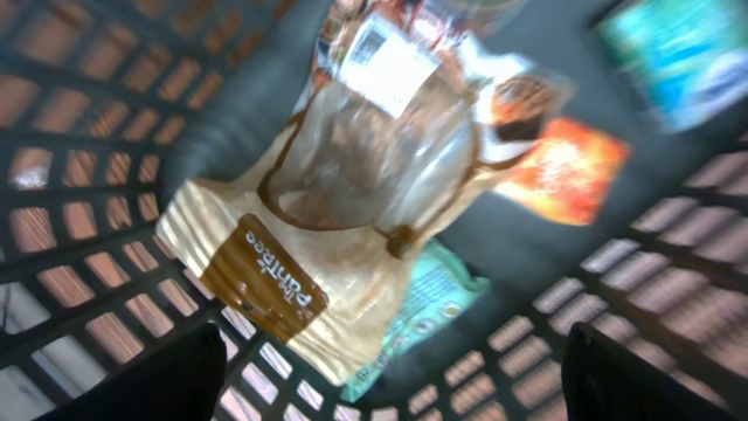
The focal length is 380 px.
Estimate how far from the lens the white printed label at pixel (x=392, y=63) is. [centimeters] 20.7 centimeters
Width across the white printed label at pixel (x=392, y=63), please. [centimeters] 4.4 centimeters
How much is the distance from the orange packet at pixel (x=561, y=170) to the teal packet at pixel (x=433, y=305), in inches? 4.3 inches
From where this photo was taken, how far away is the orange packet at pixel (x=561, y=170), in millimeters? 213 millimeters
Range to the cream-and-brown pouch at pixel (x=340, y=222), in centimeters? 22.1 centimeters
